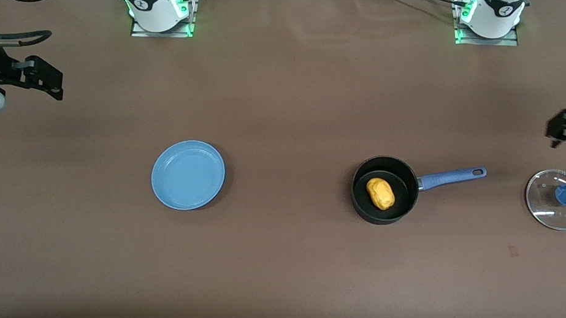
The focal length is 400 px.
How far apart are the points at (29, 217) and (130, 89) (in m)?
0.440
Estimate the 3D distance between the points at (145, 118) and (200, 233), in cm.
38.7
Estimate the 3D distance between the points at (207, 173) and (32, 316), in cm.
54.6
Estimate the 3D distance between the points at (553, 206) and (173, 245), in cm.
101.8
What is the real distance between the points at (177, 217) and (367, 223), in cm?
50.5
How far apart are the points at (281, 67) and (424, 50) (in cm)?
44.2
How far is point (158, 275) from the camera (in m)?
1.019
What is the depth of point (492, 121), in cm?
116.1
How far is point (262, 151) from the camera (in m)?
1.131
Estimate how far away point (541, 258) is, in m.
1.036
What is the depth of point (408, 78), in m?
1.207
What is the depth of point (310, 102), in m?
1.182
